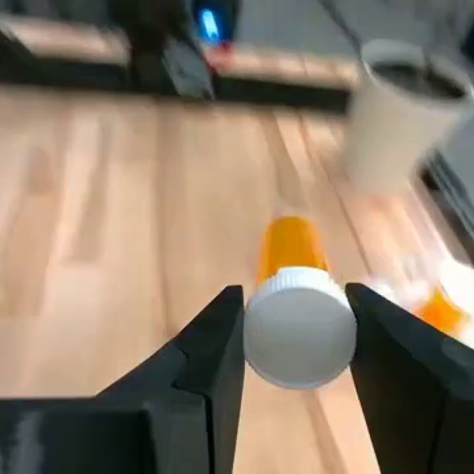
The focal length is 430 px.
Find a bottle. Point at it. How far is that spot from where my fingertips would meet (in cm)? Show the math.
Where the fingertips would meet: at (302, 307), depth ≈ 10.9 cm
Bottle: at (298, 315), depth ≈ 9.0 cm
Forward = object depth - fingertip depth = 9.0 - 10.9 = -1.9 cm
Right of the fingertips ≈ -0.3 cm
Down from the fingertips ≈ -0.1 cm
Distance = sqrt(forward^2 + right^2 + down^2) = sqrt((-1.9)^2 + (-0.3)^2 + (-0.1)^2) = 1.9 cm
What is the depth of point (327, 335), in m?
0.092
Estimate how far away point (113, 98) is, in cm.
57.2
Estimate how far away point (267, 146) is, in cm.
56.8
